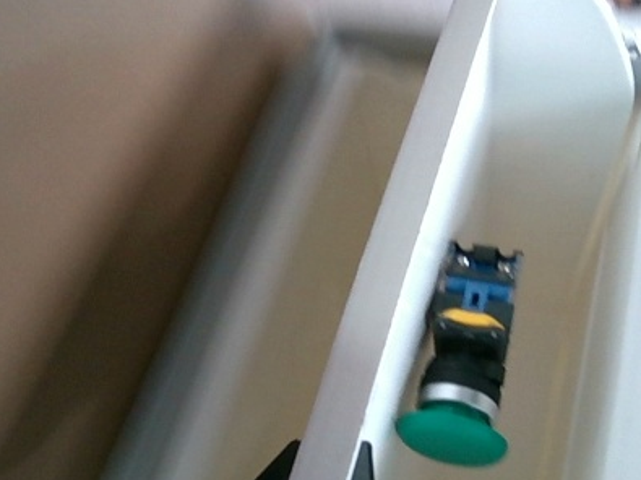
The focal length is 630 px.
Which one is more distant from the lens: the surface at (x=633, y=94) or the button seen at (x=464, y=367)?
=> the surface at (x=633, y=94)
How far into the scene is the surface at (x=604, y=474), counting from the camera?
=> approximately 18.4 centimetres
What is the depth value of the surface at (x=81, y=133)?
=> approximately 16.1 centimetres
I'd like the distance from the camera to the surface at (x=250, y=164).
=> approximately 25.0 centimetres
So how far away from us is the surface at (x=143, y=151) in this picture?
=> approximately 18.6 centimetres
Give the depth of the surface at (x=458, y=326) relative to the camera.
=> approximately 20.2 centimetres
